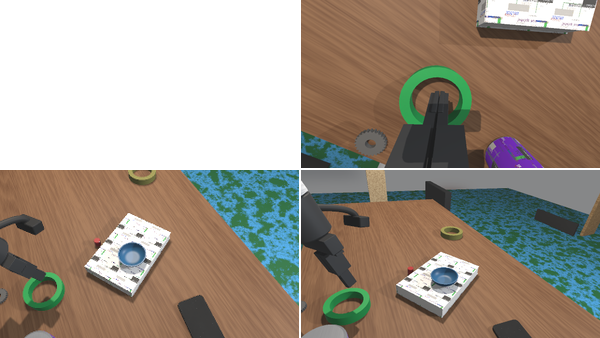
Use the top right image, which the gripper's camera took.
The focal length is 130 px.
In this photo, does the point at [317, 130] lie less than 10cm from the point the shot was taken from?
No
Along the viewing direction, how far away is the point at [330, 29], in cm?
16.8cm
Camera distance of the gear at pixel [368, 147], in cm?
20.6cm
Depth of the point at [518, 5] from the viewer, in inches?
6.4in
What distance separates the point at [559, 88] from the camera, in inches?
9.5in
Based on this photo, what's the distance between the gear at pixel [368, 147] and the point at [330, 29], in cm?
17.8cm
